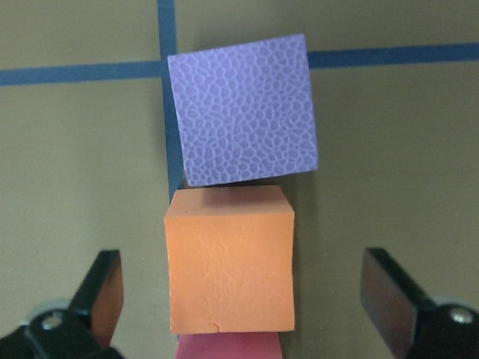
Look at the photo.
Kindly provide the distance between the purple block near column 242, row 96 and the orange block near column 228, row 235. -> 6.5 cm.
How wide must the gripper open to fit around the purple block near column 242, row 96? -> 5.9 cm.
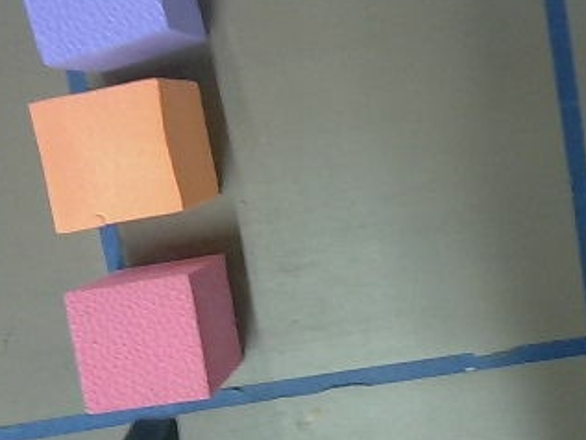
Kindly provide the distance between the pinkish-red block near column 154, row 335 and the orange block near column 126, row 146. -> 8.7 cm.
